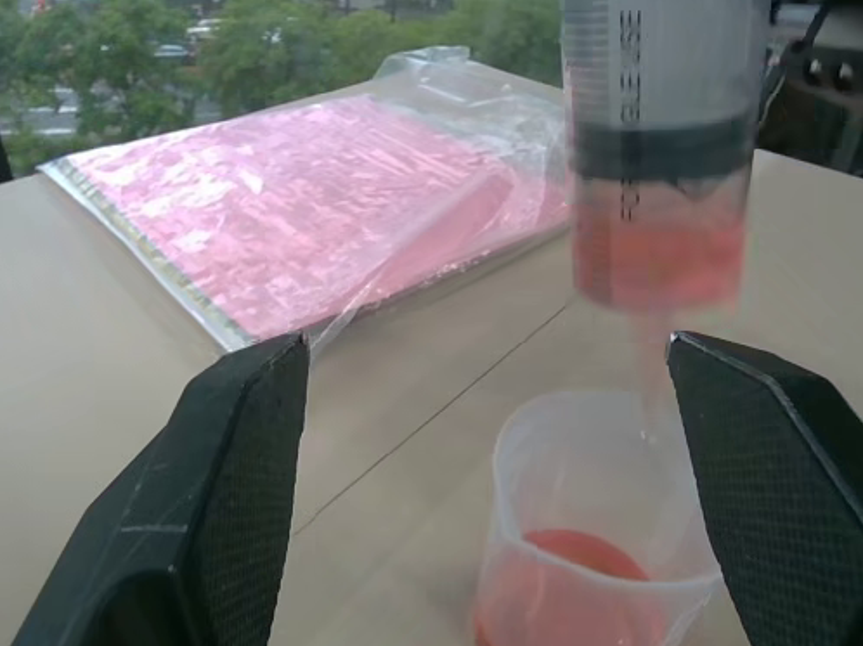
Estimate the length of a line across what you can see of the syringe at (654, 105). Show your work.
True size ~ 3.7 cm
Opposite edges: (569, 105), (756, 105)
Apparent size = 756 - 569 = 187 px
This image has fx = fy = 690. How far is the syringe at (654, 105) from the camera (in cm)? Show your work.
Depth = focal length * true size / apparent size = 690 * 3.7 / 187 = 13.7 cm
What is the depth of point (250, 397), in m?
0.075
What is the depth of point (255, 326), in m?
0.346
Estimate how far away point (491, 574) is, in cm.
21.9
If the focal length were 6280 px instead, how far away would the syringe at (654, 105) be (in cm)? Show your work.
Depth = focal length * true size / apparent size = 6280 * 3.7 / 187 = 124.3 cm
